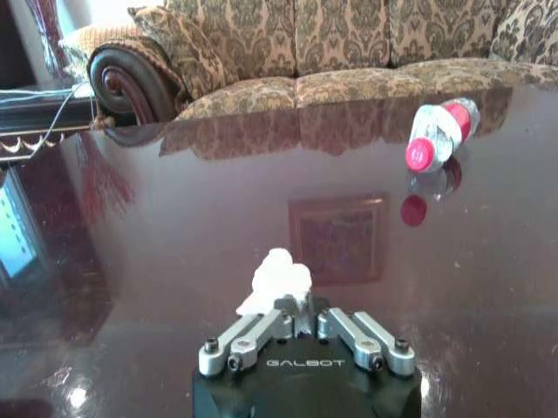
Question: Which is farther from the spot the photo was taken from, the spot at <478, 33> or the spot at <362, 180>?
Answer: spot at <478, 33>

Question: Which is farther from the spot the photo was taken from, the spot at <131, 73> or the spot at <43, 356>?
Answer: spot at <131, 73>

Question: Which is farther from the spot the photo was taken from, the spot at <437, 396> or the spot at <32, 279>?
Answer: spot at <32, 279>

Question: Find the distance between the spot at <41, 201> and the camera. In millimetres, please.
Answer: 469

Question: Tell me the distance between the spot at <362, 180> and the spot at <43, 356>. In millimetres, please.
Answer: 384

